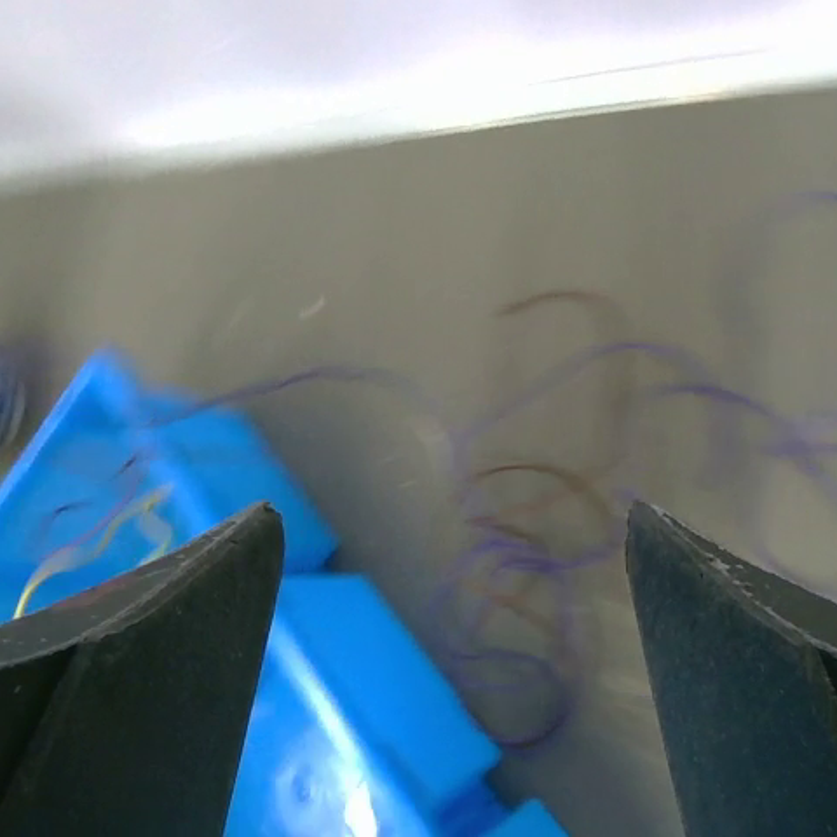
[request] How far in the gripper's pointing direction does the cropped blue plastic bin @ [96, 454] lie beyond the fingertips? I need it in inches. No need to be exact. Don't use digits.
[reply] seven inches
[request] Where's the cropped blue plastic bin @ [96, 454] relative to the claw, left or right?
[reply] left
